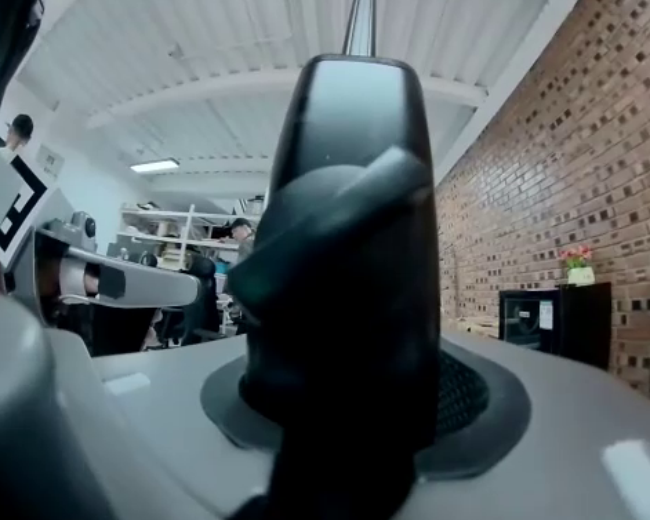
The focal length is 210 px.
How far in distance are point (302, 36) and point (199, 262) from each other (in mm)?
1734

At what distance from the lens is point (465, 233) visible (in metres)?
1.548

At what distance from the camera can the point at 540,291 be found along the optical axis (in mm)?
489

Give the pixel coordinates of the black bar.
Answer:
[345, 291]

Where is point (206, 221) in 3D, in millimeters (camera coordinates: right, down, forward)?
(-1768, -515, 2970)

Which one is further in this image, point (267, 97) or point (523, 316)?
point (267, 97)

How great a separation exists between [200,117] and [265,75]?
3.758 feet

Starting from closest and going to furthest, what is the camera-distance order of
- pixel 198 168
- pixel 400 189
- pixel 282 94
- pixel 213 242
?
1. pixel 400 189
2. pixel 282 94
3. pixel 213 242
4. pixel 198 168

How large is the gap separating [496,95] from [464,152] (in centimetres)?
60.5

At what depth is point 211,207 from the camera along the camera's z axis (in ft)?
12.650

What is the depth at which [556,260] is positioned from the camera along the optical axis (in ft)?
2.093

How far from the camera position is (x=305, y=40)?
1.008 meters

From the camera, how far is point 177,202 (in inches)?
142.89

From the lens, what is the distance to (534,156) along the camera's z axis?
26.98 inches

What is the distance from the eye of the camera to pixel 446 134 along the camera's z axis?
1671mm

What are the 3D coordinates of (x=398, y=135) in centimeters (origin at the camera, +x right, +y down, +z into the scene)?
(2.4, -4.2, 6.0)

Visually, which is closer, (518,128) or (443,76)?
(518,128)

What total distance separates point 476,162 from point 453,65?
0.806 m
